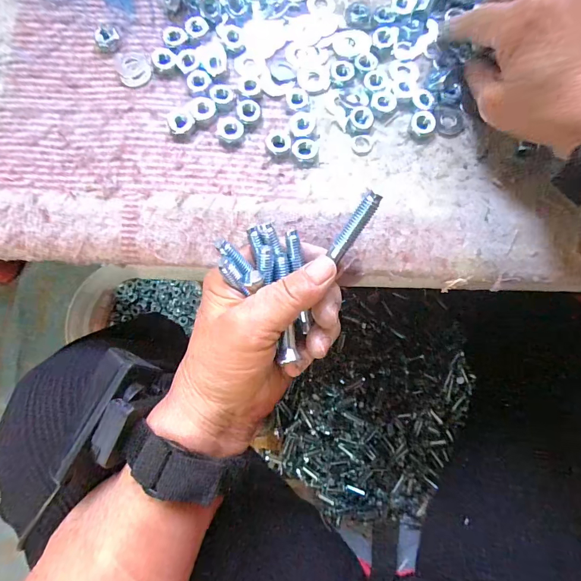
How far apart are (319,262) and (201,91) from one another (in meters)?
0.152

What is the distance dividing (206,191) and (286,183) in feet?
0.169

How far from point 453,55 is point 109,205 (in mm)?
257

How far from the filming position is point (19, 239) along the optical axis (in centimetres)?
21.4

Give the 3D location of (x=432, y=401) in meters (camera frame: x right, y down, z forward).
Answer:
(0.255, 0.198, 0.637)

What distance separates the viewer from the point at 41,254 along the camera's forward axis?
0.218 m

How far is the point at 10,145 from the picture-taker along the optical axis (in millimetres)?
229

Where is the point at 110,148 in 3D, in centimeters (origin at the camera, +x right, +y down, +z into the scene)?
(-11.7, -9.2, 23.1)

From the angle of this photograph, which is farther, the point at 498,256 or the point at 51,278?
the point at 51,278

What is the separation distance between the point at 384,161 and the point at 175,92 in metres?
0.151

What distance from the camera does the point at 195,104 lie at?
0.775 feet

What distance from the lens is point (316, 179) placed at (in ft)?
0.768

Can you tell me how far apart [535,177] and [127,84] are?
0.926 feet

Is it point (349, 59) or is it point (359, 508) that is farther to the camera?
point (359, 508)

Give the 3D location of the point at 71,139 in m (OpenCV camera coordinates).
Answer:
(-0.144, -0.099, 0.234)

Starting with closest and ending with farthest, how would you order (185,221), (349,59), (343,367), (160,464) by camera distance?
(160,464)
(185,221)
(349,59)
(343,367)

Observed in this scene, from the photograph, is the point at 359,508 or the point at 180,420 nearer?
the point at 180,420

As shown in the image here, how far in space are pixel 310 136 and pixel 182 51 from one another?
0.349 feet

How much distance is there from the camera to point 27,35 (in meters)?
0.248

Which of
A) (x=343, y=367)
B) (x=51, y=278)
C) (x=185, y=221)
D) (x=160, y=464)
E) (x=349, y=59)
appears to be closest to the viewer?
(x=160, y=464)

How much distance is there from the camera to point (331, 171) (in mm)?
236

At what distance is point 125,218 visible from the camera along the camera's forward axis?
215 millimetres

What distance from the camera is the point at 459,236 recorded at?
8.84 inches
